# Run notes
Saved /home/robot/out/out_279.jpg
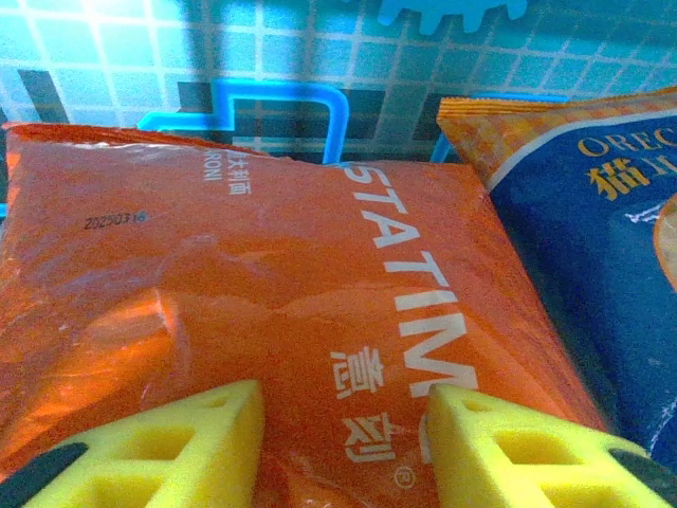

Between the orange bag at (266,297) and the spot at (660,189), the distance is 0.145 m.
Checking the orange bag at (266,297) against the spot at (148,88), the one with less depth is the orange bag at (266,297).
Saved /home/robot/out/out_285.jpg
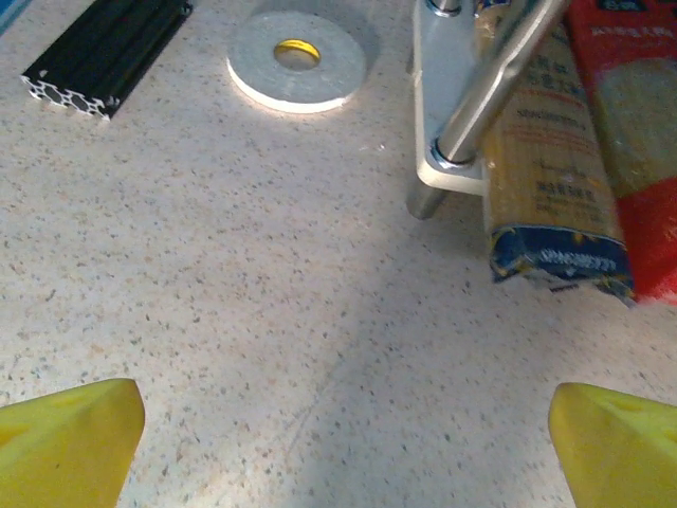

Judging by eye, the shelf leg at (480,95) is 0.215 m from the camera.
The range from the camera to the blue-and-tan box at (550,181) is 0.229 m.
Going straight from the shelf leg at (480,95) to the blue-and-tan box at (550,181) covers 0.063 m.
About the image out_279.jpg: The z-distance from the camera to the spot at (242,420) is 0.078 m.
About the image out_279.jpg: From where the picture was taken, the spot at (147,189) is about 0.129 m away.
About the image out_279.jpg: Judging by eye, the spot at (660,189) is 0.146 m from the camera.
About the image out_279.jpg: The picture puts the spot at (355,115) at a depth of 0.377 m.
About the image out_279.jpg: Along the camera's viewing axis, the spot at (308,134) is 0.384 m out.
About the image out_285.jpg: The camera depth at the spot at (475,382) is 0.263 m.
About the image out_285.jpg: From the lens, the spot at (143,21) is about 0.336 m away.
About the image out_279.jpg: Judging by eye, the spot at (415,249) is 0.121 m from the camera.
